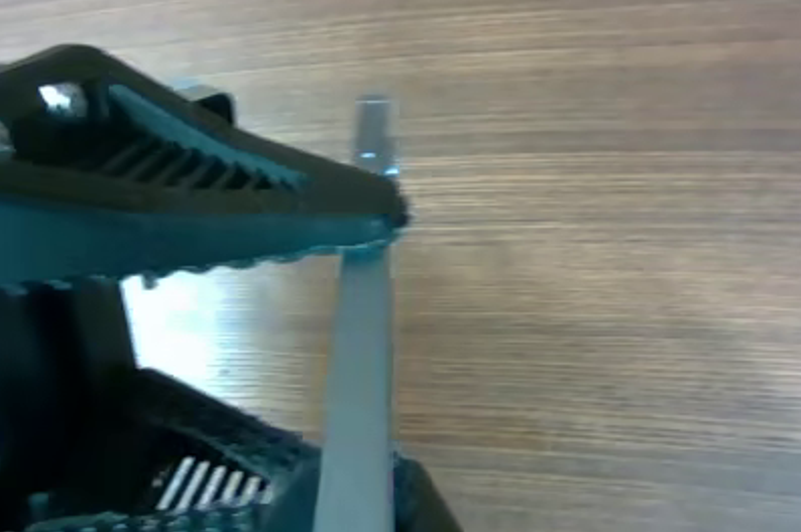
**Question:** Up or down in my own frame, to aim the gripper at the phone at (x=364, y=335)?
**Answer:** In the end effector's frame, pointing straight at the phone at (x=364, y=335) requires the gripper to move up.

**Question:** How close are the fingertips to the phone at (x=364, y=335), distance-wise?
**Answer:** The separation between the fingertips and the phone at (x=364, y=335) measures 2.3 centimeters.

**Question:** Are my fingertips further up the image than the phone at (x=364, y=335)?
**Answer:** No.

